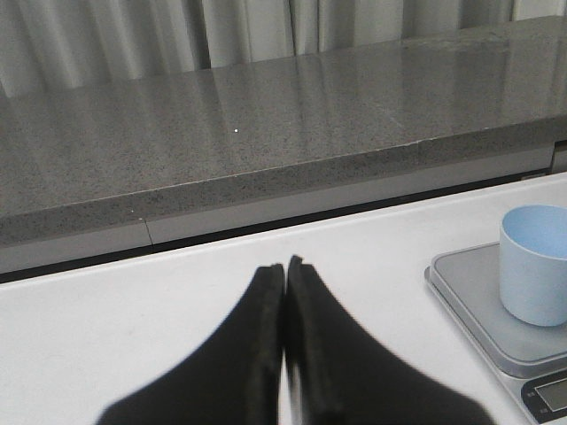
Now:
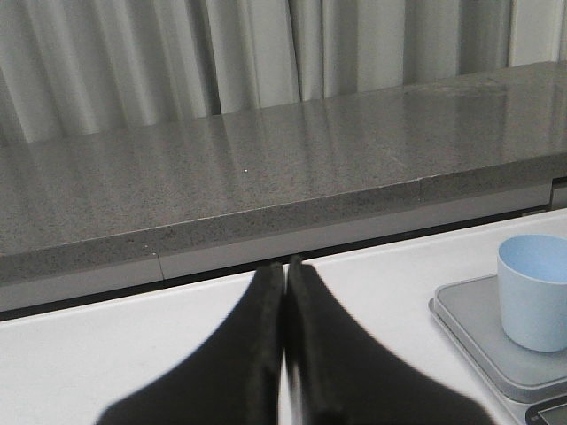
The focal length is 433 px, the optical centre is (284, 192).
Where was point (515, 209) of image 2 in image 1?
[514, 172]
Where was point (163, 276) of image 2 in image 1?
[151, 241]
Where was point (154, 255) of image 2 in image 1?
[141, 220]
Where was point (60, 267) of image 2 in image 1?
[42, 232]
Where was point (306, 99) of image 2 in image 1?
[300, 53]
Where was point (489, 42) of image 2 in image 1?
out of view
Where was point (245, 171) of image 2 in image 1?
[236, 131]
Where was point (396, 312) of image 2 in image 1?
[390, 280]
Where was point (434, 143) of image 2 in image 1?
[434, 103]
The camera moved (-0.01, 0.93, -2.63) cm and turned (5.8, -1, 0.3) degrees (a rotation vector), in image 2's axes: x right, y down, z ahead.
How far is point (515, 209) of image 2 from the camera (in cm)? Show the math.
Match in image 1: (514, 172)
Lens distortion: small
Corrected for the turn = (514, 172) rotated by (-5.8, 1, -0.3) degrees = (524, 215)
Shift in x = 524 − 515 = 9 px, too small to triangulate
Depth by eye ≈ 66.6 cm
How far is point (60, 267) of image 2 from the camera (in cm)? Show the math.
Match in image 1: (42, 232)
Lens distortion: small
Corrected for the turn = (42, 232) rotated by (-5.8, 1, -0.3) degrees = (49, 277)
Shift in x = 49 − 60 = -11 px
Pixels from centre = 49 − 284 = -235 px
Depth = (focal length × move right − pixels from centre × move ahead) ÷ shift = (433 × (-0.01) − (-235) × (-2.63)) ÷ (-11) = (-4.33 − 618.05) ÷ (-11) = -622.38 ÷ (-11) = 56.6 cm
